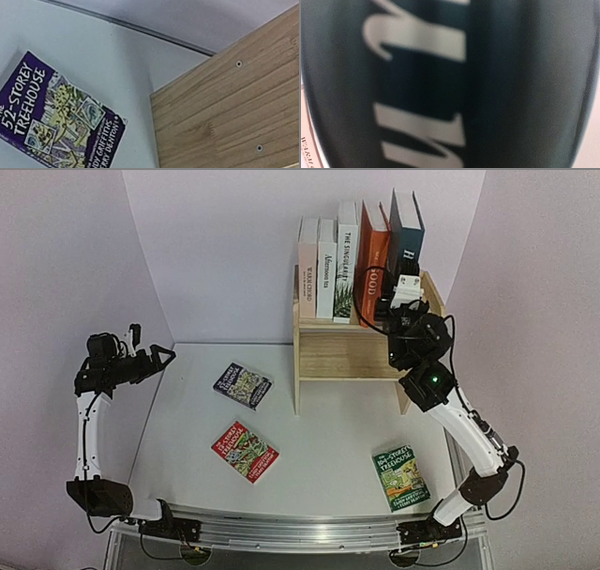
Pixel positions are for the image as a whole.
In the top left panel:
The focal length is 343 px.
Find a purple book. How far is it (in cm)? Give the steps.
Location: (54, 121)
Edge pixels: (2, 86), (112, 159)
Apparent size = √((112 - 2)² + (159 - 86)²) = 132 px
Real size ≈ 19.5 cm
Depth = focal length × real size / apparent size = 343 × 19.5 / 132 = 50.7 cm
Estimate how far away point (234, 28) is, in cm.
77.5
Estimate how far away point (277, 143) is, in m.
0.424
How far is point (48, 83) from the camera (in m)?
0.500
